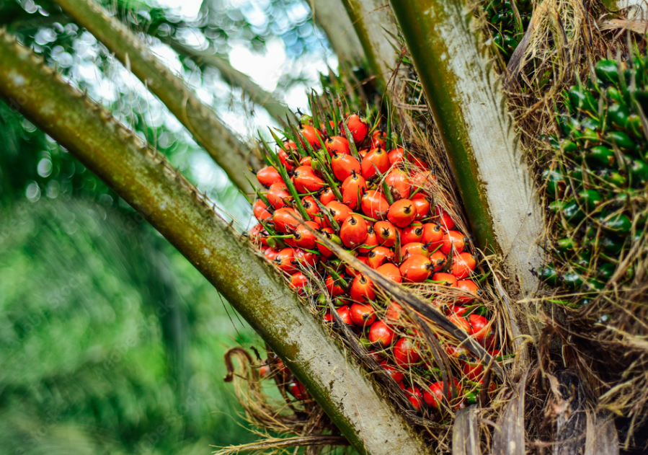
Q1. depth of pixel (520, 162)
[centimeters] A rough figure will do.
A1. About 45 centimeters.

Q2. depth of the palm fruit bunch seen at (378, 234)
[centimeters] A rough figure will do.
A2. About 48 centimeters.

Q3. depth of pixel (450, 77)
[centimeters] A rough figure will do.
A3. About 43 centimeters.

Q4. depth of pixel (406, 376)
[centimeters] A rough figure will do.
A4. About 47 centimeters.

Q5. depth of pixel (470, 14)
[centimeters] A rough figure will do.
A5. About 43 centimeters.

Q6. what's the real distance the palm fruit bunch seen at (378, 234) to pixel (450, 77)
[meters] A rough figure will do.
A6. About 0.17 meters.

